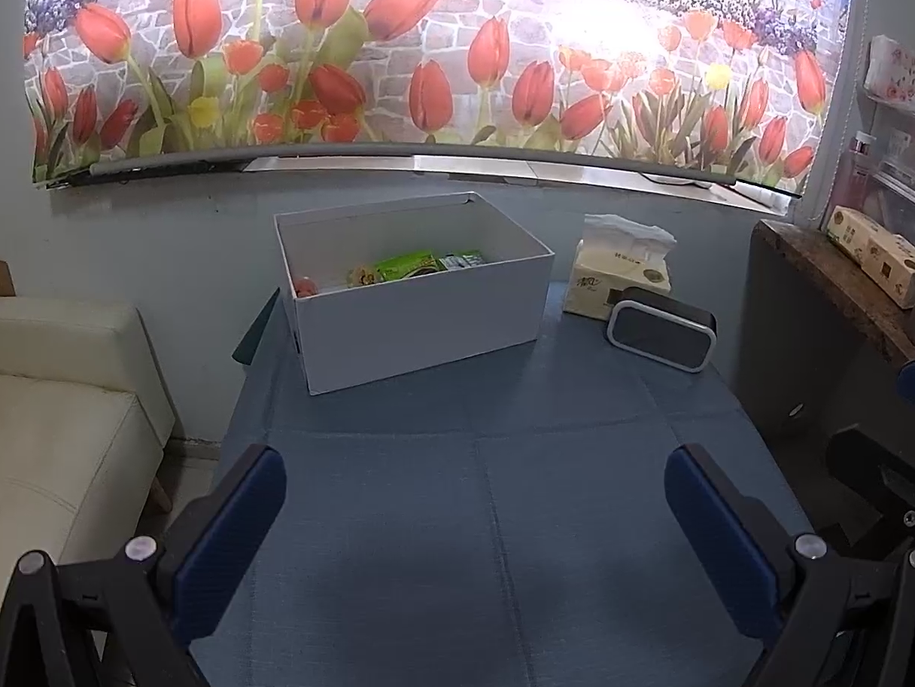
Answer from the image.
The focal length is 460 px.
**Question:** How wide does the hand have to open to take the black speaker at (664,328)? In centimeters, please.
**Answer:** 8.2 cm

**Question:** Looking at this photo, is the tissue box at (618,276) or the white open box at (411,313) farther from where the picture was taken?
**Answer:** the tissue box

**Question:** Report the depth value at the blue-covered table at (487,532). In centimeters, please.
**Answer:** 35.2 cm

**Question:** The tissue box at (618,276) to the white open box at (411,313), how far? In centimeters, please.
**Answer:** 28.3 cm

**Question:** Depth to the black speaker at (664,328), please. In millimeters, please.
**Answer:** 540 mm

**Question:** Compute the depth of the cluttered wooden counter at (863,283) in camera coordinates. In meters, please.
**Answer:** 0.609 m

